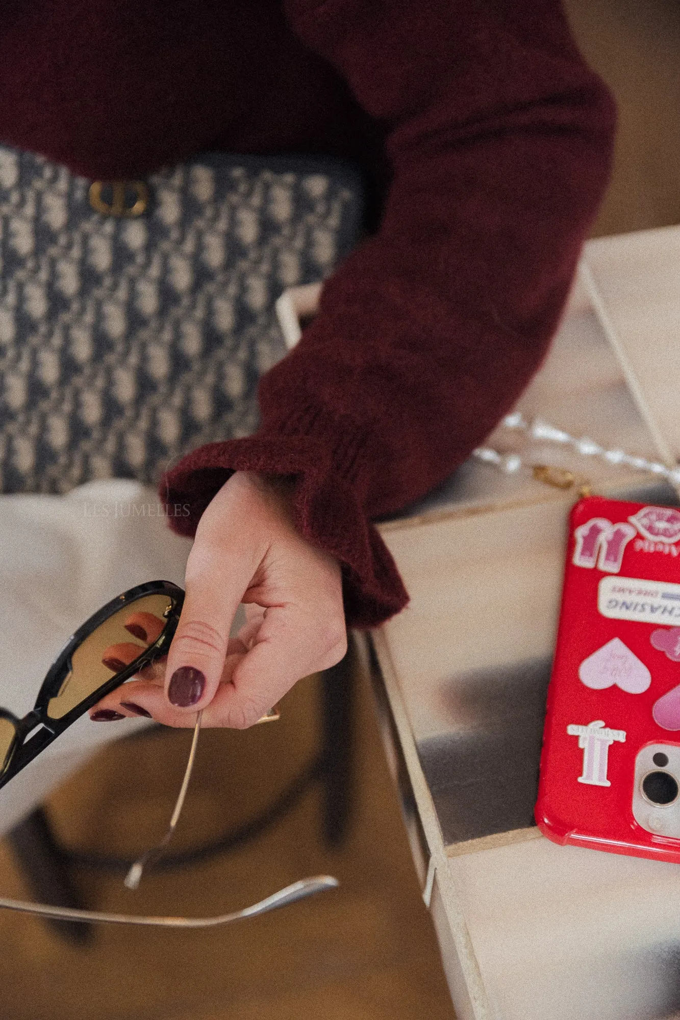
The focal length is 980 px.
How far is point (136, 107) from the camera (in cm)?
56.6
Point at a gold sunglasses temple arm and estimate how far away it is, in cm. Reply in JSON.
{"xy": [166, 839], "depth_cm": 62.1}
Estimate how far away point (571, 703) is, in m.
0.450
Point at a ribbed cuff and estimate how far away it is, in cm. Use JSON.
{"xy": [312, 502], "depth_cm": 43.4}
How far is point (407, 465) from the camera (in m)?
0.495
